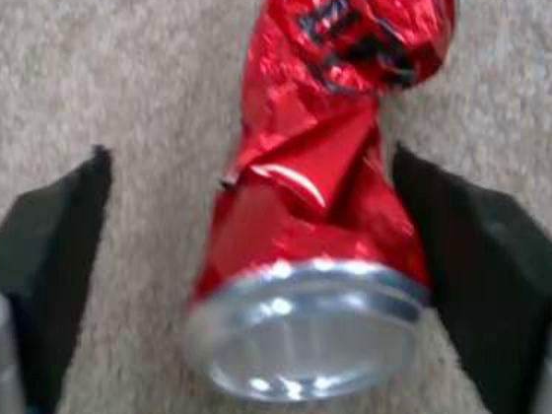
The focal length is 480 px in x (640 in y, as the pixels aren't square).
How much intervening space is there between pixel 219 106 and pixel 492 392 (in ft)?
0.342

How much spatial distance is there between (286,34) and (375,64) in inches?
0.94

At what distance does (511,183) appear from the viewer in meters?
0.175

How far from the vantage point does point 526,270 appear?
0.093 m

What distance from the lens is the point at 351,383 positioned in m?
0.114

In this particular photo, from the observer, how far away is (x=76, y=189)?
10.3cm

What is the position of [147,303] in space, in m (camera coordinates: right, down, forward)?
(-0.037, 0.021, 0.136)

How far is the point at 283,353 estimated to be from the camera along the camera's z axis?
0.101 m

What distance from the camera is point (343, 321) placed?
98mm

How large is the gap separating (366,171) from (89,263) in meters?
0.068

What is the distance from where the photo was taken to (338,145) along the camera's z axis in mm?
111

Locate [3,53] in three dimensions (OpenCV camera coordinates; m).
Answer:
(-0.096, -0.041, 0.157)

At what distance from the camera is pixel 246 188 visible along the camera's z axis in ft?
0.357

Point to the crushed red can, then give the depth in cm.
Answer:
(321, 154), 10.9 cm

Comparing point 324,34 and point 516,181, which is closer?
point 324,34

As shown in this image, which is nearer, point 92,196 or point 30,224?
point 30,224

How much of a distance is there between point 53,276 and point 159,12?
0.361 feet

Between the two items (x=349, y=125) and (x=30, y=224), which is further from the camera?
(x=349, y=125)
